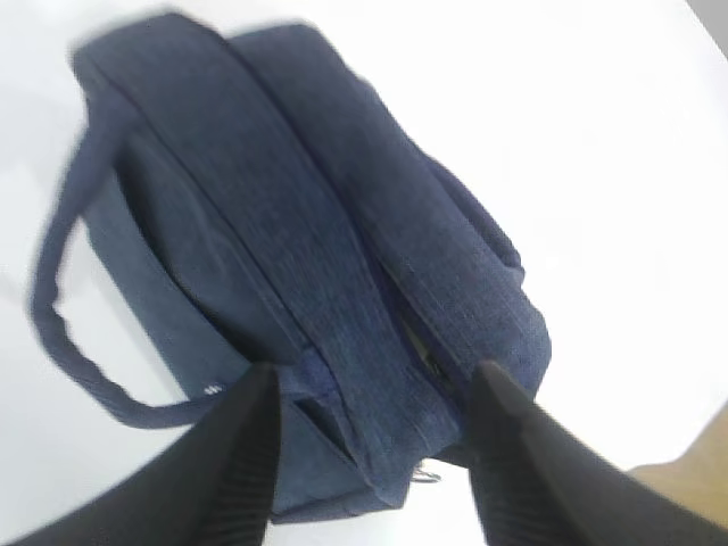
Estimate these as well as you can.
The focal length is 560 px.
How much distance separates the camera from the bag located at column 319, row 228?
around 21.1cm
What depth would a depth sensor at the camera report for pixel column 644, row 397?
around 48.7cm
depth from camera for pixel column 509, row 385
around 10.4cm
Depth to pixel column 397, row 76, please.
around 49.0cm
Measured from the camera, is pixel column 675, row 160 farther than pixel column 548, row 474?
yes
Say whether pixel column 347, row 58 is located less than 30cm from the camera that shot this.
no
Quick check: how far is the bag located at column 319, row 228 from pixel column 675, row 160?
around 51.4cm
